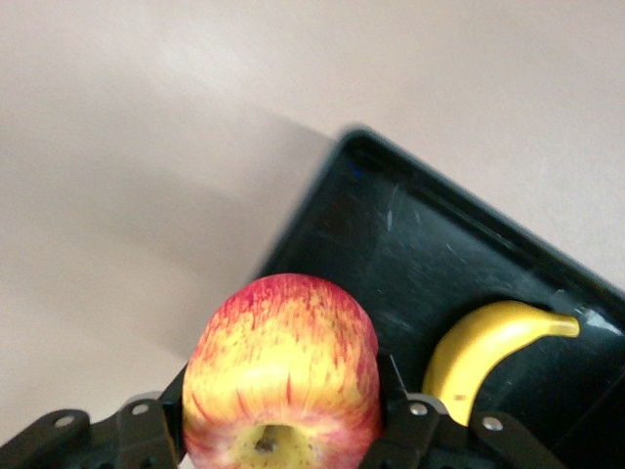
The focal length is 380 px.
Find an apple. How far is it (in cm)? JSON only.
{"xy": [281, 362], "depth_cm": 10.5}
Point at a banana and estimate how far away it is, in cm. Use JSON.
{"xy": [479, 352], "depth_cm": 29.5}
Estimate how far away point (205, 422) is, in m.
0.11
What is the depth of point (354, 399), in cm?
10.7
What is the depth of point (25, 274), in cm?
37.3
